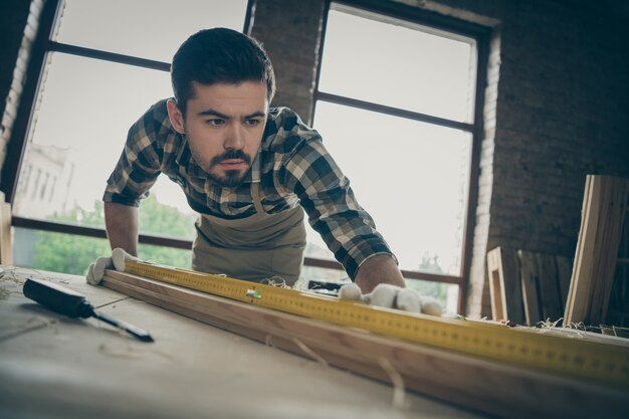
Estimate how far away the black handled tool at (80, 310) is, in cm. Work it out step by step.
Edge pixels: (23, 290), (151, 336)
Real span across the line of sight: about 28.6 cm
Apparent span = sqrt((151 - 23)^2 + (336 - 290)^2) = 136 px
Focal length: about 370 px
Distance from the camera = focal length * real span / apparent span = 370 * 28.6 / 136 = 77.8 cm
